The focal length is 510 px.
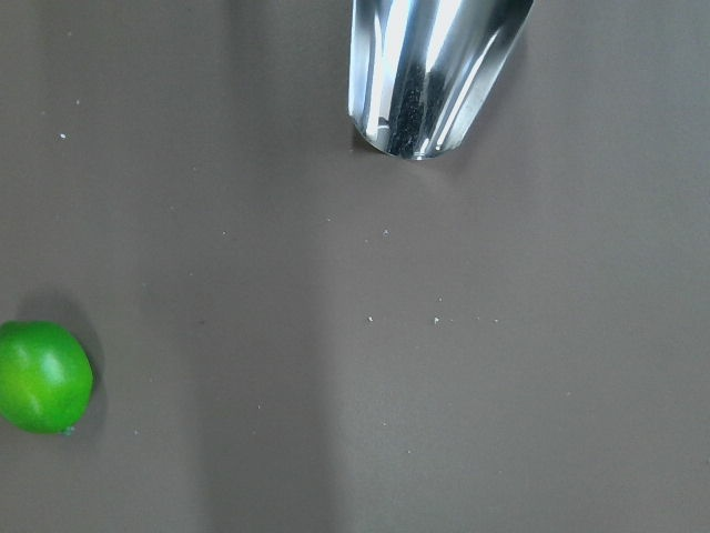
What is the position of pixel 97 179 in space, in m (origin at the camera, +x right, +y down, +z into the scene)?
(-0.164, -0.054, 0.324)

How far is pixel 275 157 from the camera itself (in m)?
0.32

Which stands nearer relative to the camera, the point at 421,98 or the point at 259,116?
the point at 421,98

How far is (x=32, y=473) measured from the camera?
0.34 meters

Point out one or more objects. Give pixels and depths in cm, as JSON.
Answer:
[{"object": "metal scoop", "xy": [432, 66], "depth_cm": 28.8}]

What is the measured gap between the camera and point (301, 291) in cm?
32.2

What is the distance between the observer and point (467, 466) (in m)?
0.32

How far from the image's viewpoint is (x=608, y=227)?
309mm

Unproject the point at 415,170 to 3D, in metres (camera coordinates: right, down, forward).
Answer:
(0.036, -0.058, 0.313)

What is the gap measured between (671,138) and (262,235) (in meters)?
0.25

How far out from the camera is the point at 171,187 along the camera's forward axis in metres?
0.32

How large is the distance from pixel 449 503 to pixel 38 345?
267 millimetres

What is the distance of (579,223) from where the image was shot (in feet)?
1.02

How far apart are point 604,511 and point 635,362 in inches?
3.80

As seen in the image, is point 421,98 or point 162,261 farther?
point 162,261

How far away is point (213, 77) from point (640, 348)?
310 millimetres

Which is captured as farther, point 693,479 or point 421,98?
point 693,479

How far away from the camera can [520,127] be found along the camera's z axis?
308 millimetres
